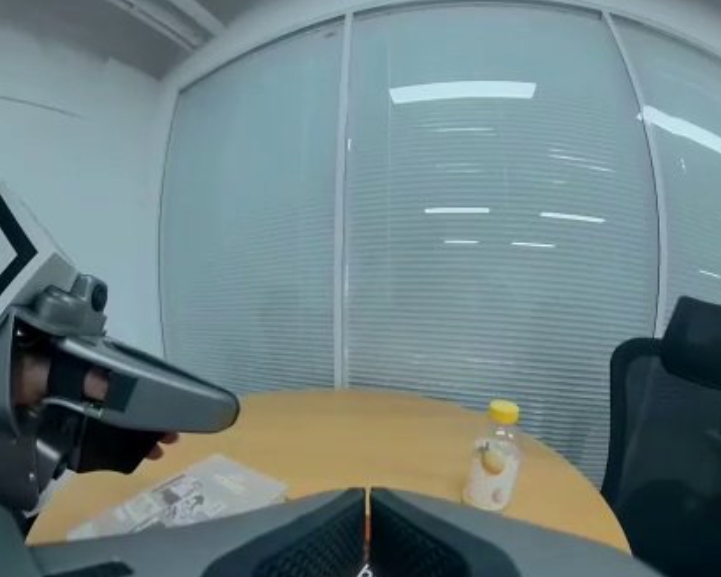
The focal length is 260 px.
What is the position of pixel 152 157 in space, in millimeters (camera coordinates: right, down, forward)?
(-1232, -846, 1345)

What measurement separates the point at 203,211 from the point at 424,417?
1336mm

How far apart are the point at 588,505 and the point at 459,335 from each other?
2.005 feet

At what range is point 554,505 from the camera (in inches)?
10.49

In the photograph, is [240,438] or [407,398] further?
[407,398]

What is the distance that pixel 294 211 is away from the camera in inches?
41.45

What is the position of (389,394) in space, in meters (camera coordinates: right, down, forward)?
(0.099, 0.356, 0.836)

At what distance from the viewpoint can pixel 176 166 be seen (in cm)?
131.5

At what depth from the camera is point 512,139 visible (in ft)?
2.640

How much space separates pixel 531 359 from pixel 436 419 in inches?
15.36

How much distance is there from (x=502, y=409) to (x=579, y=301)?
66.3cm

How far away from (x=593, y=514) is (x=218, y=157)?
1.745 metres

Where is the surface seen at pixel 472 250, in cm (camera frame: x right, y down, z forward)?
(36.0, -13.2, 83.5)

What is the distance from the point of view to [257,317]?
109.1 cm

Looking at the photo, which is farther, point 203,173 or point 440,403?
point 203,173

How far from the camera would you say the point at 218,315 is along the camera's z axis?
1.164 m

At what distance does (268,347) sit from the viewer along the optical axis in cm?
106.8

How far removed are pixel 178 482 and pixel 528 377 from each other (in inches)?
37.54

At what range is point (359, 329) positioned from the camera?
0.950m

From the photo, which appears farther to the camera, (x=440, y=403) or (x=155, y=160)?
(x=155, y=160)

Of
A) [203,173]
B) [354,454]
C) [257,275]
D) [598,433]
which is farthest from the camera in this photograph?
[203,173]

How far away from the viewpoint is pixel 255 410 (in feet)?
2.235

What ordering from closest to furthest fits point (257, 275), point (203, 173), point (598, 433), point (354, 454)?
1. point (354, 454)
2. point (598, 433)
3. point (257, 275)
4. point (203, 173)
